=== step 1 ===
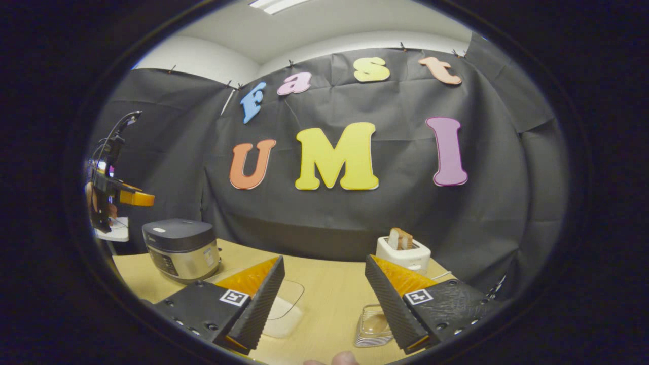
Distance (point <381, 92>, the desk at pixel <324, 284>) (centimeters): 95
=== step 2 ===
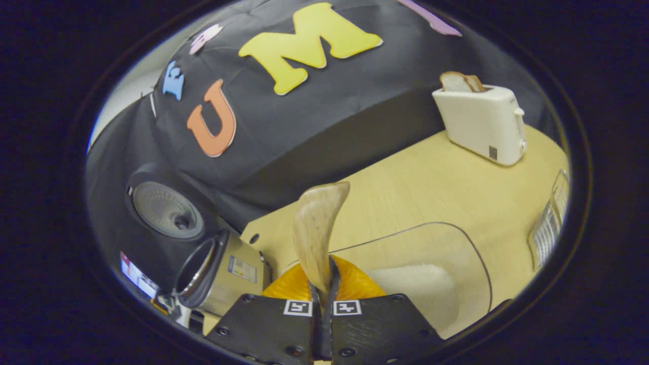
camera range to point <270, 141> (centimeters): 53
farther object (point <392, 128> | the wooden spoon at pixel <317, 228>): point <392, 128>
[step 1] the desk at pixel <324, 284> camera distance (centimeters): 48
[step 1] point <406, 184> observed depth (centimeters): 57
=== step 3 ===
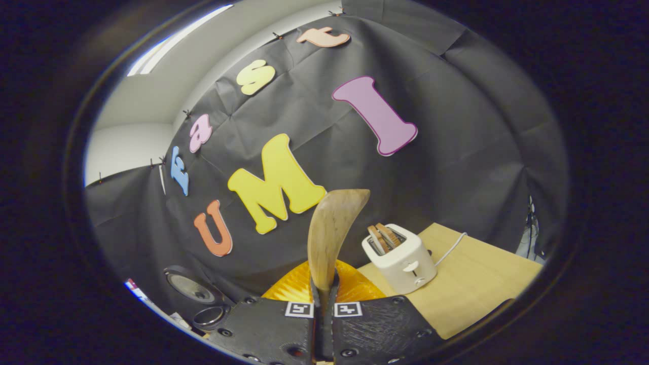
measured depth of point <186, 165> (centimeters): 74
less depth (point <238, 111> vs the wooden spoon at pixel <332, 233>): wooden spoon at pixel <332, 233>
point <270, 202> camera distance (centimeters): 61
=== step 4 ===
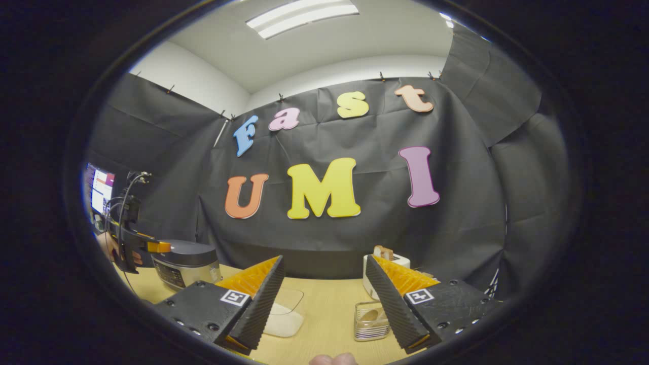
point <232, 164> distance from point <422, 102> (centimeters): 140
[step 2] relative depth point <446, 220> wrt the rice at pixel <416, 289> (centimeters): 6
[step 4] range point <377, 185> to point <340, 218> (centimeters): 23
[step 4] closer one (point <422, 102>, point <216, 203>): point <422, 102>
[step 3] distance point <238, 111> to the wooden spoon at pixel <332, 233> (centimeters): 80
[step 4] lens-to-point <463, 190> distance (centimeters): 57
